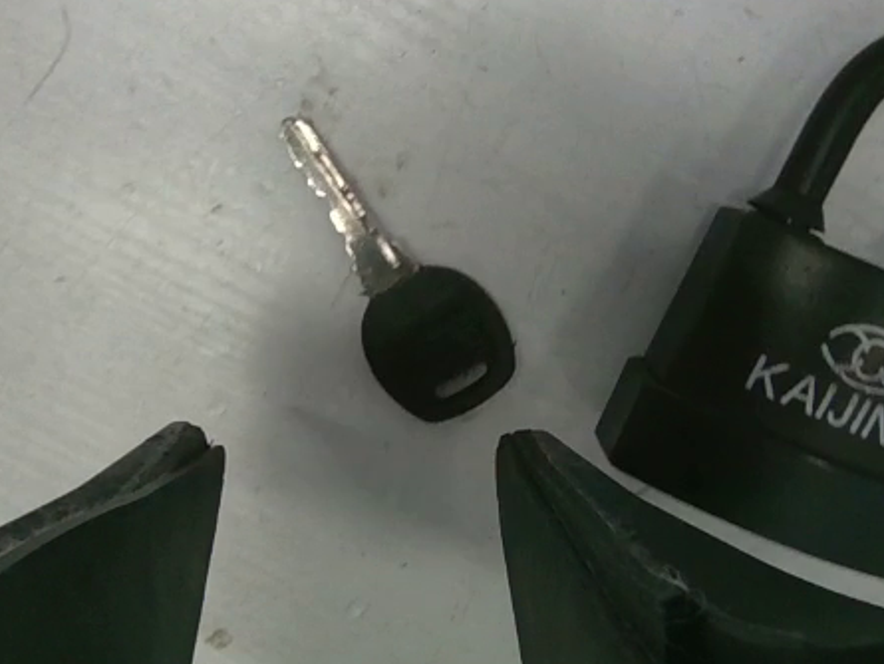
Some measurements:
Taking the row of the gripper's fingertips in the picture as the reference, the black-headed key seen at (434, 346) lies above it.
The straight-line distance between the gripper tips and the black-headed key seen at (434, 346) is 0.025 m.
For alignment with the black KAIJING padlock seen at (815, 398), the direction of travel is right.
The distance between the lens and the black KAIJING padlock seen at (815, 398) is 0.137 m.
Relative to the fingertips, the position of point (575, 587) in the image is lower.
